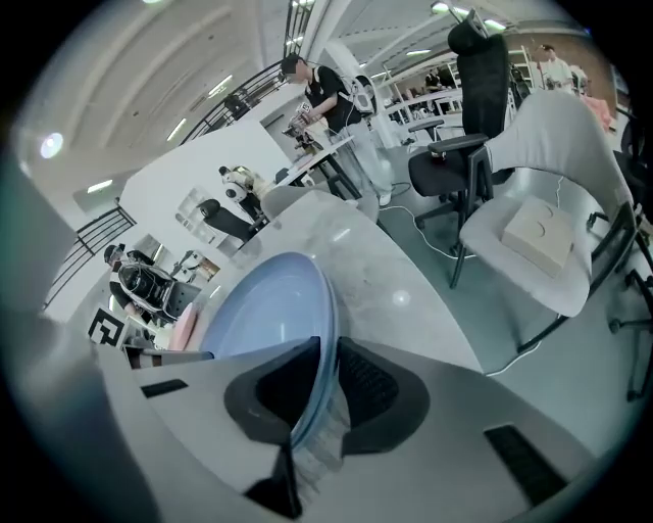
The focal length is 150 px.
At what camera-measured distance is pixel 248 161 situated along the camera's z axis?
2.735m

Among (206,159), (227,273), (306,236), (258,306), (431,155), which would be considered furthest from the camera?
(206,159)

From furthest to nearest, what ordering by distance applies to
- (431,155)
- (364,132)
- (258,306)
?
(364,132), (431,155), (258,306)

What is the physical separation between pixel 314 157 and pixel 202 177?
3203 millimetres

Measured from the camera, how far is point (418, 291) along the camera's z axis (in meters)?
0.118

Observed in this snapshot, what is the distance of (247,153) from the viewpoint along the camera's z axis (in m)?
2.646

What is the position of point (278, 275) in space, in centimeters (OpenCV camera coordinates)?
(-6.7, 1.6, 19.4)

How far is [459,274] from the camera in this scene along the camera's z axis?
2.117 feet

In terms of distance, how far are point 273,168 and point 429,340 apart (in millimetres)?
3842

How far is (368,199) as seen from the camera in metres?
0.795

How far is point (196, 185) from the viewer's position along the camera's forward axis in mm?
2529

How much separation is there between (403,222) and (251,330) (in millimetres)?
1395

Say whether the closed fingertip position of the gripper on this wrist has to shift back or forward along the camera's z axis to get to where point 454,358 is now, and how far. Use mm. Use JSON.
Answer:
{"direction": "back", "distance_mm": 32}

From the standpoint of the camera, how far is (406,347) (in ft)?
0.323

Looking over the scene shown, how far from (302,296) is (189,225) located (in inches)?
170.61

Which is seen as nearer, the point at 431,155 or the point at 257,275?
the point at 257,275

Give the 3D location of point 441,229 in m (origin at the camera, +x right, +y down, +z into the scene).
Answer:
(0.847, -0.254, 1.006)

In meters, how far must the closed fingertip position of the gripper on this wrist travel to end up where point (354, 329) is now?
0.038

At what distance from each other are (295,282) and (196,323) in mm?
500

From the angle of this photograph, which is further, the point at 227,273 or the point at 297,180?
the point at 297,180

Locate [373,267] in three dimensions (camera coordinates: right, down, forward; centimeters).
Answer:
(4.7, 0.5, 16.0)

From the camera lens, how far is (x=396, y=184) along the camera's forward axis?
5.552 ft

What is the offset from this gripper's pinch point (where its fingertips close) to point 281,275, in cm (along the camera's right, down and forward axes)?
(-5.5, -3.7, 8.5)

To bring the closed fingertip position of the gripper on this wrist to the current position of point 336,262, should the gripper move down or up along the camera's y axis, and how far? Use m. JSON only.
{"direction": "up", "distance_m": 0.054}

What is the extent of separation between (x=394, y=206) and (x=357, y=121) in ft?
2.836

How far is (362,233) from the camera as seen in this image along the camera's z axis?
204 millimetres

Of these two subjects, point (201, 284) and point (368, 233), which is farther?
point (201, 284)
